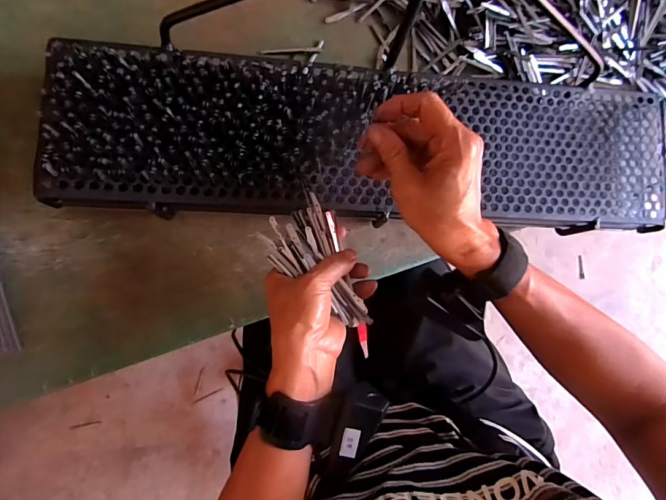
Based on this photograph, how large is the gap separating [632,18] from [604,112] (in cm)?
13.9

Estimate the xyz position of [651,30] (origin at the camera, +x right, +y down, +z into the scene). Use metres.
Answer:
(0.374, -0.257, 0.446)

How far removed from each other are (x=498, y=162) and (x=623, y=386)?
0.732ft

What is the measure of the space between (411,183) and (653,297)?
45.71 inches

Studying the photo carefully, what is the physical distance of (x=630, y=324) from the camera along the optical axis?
1.067 metres

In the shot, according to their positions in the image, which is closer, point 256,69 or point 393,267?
point 256,69

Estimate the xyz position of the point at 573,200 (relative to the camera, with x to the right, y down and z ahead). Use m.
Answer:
(0.246, -0.050, 0.392)

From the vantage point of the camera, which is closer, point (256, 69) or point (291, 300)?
point (291, 300)

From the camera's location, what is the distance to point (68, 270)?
1.350 ft

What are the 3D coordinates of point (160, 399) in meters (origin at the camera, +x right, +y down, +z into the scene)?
(-0.400, 0.349, 0.943)

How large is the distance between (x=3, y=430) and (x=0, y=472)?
3.63 inches

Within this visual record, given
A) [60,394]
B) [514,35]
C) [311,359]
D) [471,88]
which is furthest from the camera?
[60,394]

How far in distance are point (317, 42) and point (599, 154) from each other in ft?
1.075

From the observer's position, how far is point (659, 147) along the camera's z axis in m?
0.397

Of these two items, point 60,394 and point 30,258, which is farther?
point 60,394

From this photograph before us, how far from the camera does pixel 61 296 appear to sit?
1.328ft

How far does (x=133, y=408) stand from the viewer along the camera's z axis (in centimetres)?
94.5

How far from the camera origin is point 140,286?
411 millimetres

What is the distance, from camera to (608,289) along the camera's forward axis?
1063mm

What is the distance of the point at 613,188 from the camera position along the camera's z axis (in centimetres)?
39.2

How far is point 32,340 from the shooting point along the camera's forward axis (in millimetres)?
394

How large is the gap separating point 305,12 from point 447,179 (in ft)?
1.012

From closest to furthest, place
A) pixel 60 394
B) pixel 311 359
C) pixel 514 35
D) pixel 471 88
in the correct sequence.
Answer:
pixel 311 359
pixel 471 88
pixel 514 35
pixel 60 394
